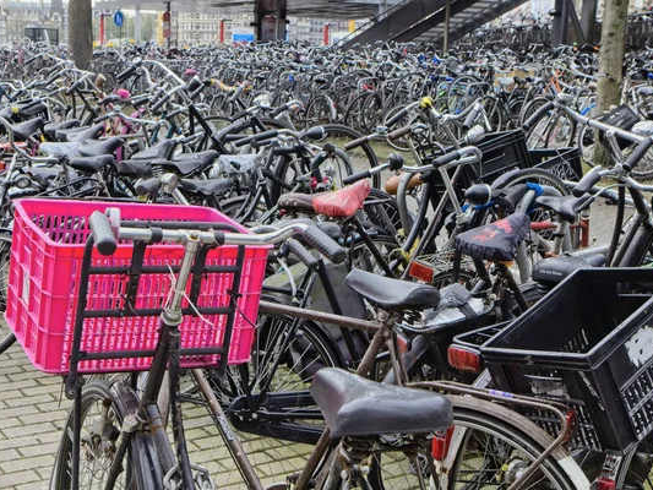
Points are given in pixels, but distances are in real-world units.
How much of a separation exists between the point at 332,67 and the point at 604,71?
19.5ft

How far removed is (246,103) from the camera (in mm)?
14134

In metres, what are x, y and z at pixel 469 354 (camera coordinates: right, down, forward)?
(0.42, 0.32, 2.84)

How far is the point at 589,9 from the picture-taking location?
2436 centimetres

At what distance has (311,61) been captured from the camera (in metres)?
17.4

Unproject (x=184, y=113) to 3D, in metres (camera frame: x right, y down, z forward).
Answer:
(-1.23, -1.14, 8.40)

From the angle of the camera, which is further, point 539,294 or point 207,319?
point 539,294

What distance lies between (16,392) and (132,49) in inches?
807

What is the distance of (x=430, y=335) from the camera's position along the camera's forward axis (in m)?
3.48

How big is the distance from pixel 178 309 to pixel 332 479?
545 mm

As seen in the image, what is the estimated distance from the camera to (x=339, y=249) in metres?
2.84

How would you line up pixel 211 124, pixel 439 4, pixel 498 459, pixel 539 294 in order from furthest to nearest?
pixel 439 4, pixel 211 124, pixel 539 294, pixel 498 459

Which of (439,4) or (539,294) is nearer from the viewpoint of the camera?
(539,294)

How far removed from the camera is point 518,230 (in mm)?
3498

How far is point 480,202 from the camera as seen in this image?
14.3 feet

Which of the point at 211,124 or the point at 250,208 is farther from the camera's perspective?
the point at 211,124

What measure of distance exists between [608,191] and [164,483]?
3.19m

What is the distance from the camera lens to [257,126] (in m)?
7.43

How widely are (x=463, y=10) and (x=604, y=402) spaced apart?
28.5 metres

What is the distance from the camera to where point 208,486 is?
2.53 metres

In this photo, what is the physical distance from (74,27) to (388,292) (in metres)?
15.7

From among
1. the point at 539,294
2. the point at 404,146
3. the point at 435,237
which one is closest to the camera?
the point at 539,294

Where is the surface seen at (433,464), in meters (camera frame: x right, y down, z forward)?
(0.32, 0.66, 2.90)
